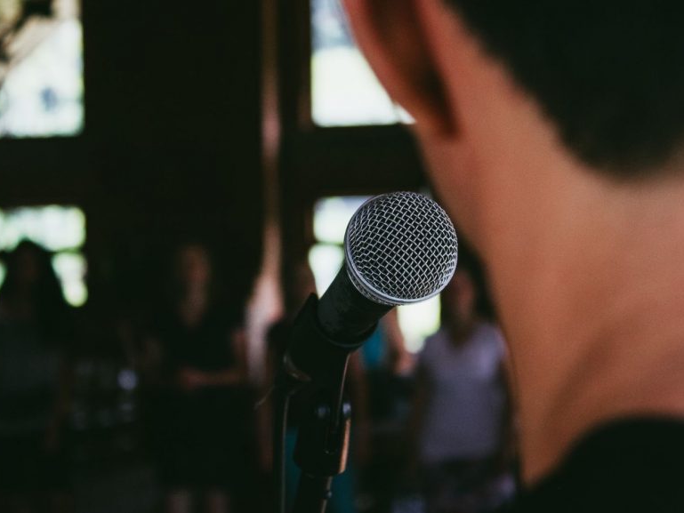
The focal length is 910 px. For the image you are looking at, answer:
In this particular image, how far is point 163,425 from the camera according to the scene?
3668 millimetres

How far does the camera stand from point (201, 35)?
805 centimetres

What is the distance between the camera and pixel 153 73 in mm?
8150

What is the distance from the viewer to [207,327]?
3695mm

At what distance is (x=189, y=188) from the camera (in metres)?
8.04

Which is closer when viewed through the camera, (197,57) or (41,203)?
(197,57)

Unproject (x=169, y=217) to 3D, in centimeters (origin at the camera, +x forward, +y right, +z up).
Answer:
(808, -153, 35)

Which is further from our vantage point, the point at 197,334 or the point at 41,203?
the point at 41,203

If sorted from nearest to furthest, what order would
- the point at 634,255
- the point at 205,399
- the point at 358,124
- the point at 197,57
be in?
the point at 634,255, the point at 205,399, the point at 197,57, the point at 358,124

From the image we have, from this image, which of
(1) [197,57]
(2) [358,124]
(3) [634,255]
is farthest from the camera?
(2) [358,124]

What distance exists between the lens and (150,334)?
3.77m

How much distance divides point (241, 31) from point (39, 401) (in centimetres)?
492

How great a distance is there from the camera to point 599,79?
412mm

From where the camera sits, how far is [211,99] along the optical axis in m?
8.09

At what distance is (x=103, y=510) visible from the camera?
6012 mm

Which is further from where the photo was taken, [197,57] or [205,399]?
[197,57]

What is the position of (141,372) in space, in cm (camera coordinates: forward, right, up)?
(379, -84, -49)

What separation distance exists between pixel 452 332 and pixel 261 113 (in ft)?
16.9

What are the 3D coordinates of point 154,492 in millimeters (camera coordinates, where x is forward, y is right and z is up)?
(6666, -1378, -1731)

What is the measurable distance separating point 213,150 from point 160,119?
1.86 ft

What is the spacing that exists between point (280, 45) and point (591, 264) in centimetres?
975

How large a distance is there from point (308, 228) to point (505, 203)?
9.29 m

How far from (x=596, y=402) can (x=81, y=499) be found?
21.7ft
